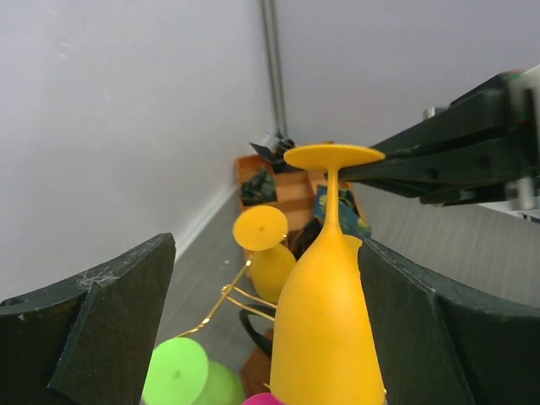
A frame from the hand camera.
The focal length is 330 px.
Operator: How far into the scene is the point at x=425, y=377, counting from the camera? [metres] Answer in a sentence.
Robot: Measured from the camera, the point at x=425, y=377 is 0.085 metres away.
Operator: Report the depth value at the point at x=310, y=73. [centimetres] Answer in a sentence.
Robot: From the viewpoint of this photo, the point at x=310, y=73 is 81.6 centimetres away.
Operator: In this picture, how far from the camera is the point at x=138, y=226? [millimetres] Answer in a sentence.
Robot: The estimated depth of the point at x=138, y=226 from the camera is 651 millimetres.
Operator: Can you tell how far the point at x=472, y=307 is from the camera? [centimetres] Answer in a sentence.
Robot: The distance between the lens and the point at x=472, y=307 is 6.9 centimetres.
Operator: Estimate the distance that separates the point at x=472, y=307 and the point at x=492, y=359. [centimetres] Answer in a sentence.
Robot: In the real scene, the point at x=472, y=307 and the point at x=492, y=359 are separated by 1.1 centimetres, point to point.
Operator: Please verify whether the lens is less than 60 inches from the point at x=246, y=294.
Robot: yes
